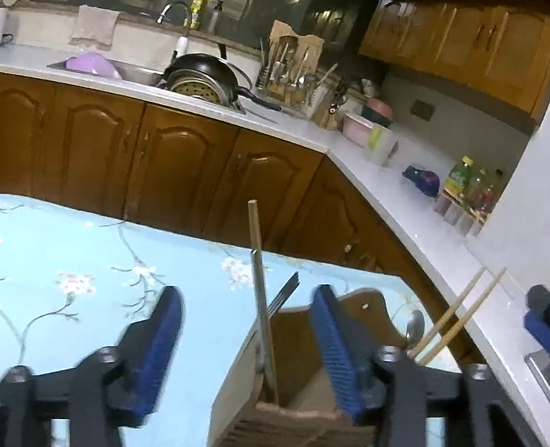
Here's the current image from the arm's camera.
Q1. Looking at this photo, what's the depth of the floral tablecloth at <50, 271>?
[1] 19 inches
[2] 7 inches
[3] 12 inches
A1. [3]

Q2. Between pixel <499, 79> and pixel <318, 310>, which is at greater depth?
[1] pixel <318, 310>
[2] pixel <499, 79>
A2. [2]

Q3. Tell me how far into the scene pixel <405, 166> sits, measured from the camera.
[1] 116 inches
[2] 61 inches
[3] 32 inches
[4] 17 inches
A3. [2]

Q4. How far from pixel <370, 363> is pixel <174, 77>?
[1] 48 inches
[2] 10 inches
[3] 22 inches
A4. [1]

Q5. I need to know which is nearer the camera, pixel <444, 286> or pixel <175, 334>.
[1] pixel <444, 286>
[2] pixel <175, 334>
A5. [2]

